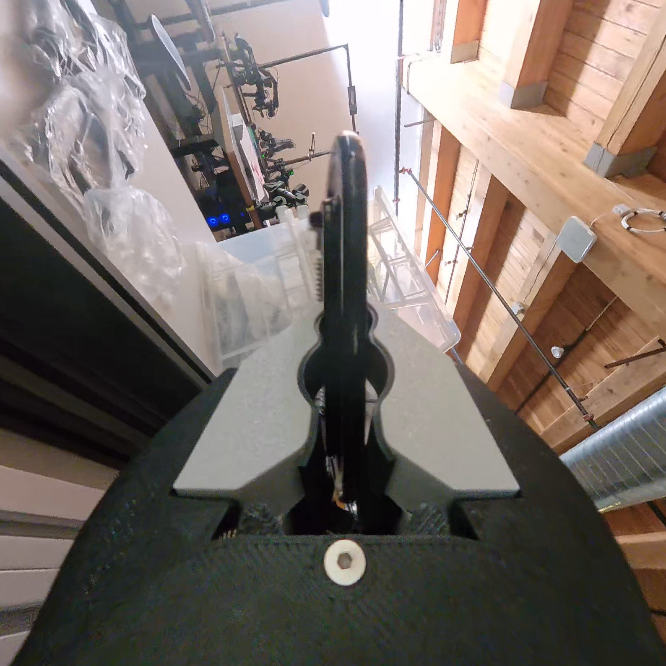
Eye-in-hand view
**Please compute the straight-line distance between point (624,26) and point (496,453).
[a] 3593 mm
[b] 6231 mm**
a

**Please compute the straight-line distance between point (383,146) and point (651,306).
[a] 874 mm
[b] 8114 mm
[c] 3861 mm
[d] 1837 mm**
c

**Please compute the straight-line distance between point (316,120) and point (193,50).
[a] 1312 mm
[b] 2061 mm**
a

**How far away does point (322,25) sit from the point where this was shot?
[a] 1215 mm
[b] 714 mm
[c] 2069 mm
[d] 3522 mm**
d

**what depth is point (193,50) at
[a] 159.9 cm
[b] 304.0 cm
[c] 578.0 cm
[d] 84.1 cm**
b

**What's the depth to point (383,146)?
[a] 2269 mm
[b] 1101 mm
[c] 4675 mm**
c

